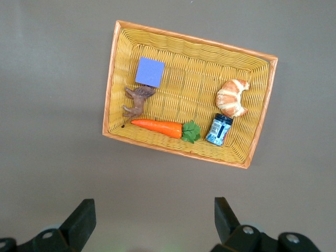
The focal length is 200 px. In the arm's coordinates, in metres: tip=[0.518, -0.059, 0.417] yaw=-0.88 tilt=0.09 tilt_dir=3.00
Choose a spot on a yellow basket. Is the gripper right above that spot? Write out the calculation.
Yellow basket: at (116, 78)
Spot straight below the gripper: (173, 123)
Gap right in the picture: about -0.141 m
Gap up in the picture: about 0.119 m
Picture right, in the arm's axes = (cos(yaw), sin(yaw)) = (cos(-0.88), sin(-0.88)) = (0.637, -0.771)
Picture up, in the arm's axes = (-sin(yaw), cos(yaw)) = (0.771, 0.637)
Move = gap right * picture right + gap up * picture up = -0.141 * (0.637, -0.771) + 0.119 * (0.771, 0.637) = (0.002, 0.185) m
New position = tip + move = (0.518, -0.059) + (0.002, 0.185) = (0.520, 0.126) m
Length of the move = sqrt(0.002^2 + 0.185^2) = 0.185 m
Lined up (within 0.02 m)? 0.185 >= 0.02, so no
